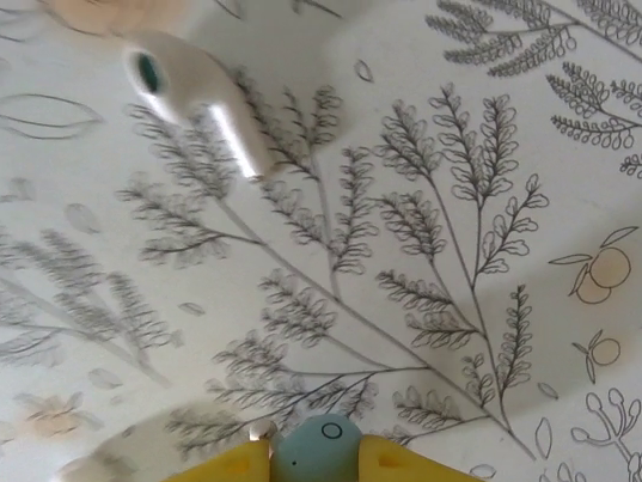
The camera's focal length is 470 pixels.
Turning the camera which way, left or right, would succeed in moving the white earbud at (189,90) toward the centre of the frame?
left
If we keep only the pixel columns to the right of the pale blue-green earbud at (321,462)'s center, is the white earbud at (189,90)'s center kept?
no
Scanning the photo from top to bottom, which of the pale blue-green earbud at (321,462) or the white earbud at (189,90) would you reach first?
the white earbud
